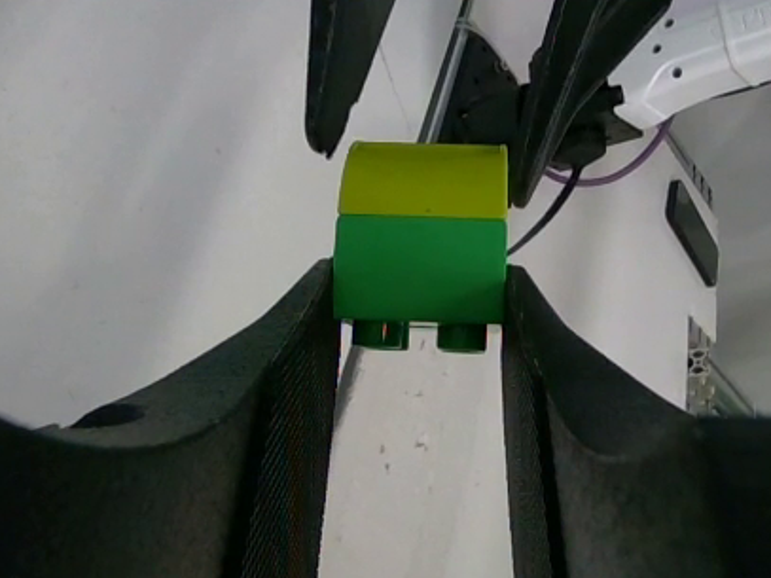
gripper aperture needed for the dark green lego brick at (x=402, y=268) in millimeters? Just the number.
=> 18
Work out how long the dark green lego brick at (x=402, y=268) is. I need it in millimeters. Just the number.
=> 30
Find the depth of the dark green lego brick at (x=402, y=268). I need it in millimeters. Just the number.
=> 132
